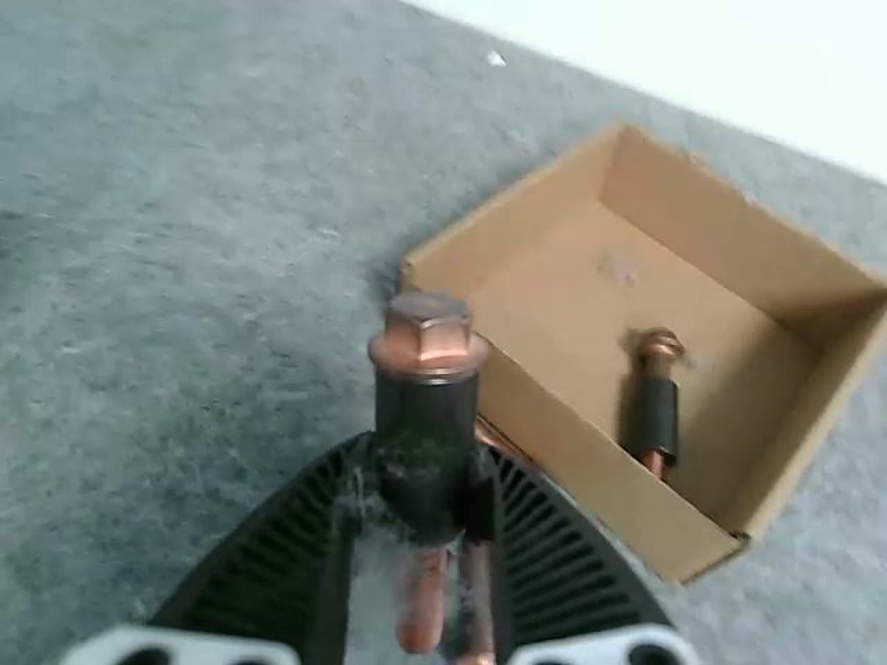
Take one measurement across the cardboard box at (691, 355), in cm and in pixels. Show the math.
Actual span ~ 15.2 cm
Endpoints: (507, 190), (809, 462)
Span in pixels = sqrt((809 - 507)**2 + (462 - 190)**2) = 406 px
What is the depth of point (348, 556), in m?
0.099
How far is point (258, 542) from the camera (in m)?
0.092
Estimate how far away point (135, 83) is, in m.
0.356
